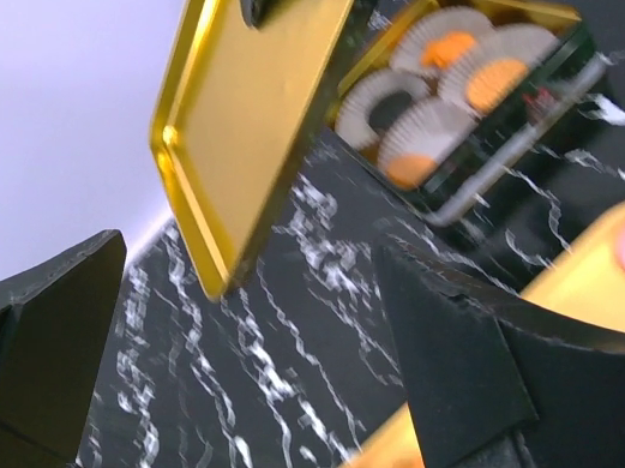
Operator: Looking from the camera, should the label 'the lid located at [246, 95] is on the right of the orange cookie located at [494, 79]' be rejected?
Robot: yes
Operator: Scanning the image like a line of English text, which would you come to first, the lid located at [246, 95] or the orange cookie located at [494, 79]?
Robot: the lid
